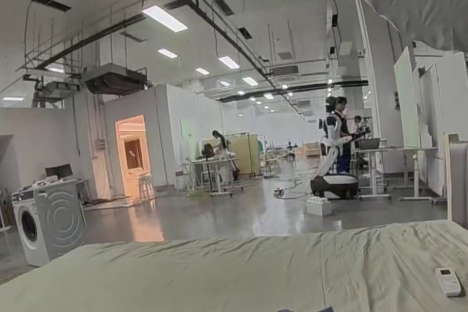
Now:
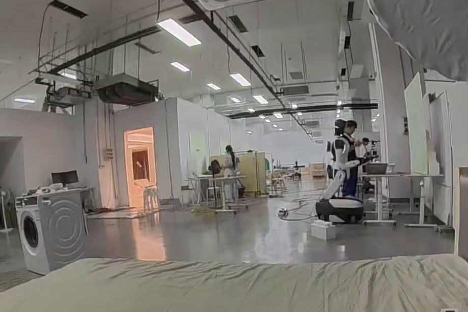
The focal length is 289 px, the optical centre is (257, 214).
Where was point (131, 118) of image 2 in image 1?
[121, 107]
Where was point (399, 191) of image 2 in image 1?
[393, 165]
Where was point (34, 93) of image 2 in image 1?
[23, 90]
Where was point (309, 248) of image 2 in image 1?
[306, 224]
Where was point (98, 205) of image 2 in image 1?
[93, 196]
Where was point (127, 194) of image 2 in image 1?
[122, 184]
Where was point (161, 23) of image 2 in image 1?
[145, 10]
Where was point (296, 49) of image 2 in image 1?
[284, 29]
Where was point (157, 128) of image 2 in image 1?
[148, 116]
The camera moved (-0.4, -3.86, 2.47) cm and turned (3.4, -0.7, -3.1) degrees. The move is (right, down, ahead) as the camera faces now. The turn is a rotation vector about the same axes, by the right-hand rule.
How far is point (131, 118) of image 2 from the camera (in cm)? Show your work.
In image 1: (121, 107)
Lens distortion: too large to triangulate
Depth ≈ 745.3 cm
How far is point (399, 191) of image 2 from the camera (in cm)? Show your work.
In image 1: (393, 165)
Lens distortion: too large to triangulate
Depth ≈ 525.3 cm
